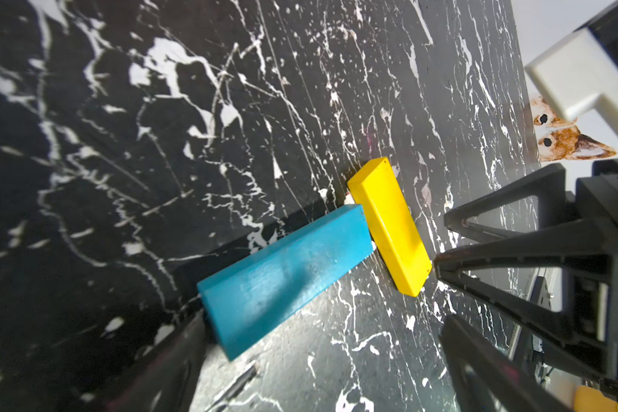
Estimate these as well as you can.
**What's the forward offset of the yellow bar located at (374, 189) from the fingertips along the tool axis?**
7 cm.

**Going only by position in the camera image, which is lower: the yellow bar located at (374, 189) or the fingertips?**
The fingertips.

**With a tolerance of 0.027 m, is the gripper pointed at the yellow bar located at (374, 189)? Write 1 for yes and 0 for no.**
0

